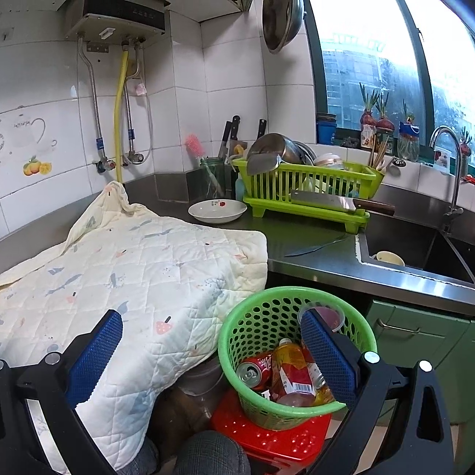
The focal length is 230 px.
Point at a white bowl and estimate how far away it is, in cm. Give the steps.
Location: (218, 210)
Endpoints: (187, 211), (245, 211)
Span in pixels = 245 - 187 = 58 px
Actual span ~ 18.2 cm
Depth = focal length * actual span / span in pixels = 230 * 18.2 / 58 = 72.2 cm
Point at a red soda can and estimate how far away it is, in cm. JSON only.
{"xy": [253, 369], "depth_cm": 38.1}
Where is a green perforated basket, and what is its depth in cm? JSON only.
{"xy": [262, 325], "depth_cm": 45.0}
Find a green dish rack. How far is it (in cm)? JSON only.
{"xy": [306, 186], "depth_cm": 57.2}
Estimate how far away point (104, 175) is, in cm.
72.8
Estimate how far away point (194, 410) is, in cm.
67.7
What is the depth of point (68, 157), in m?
0.58
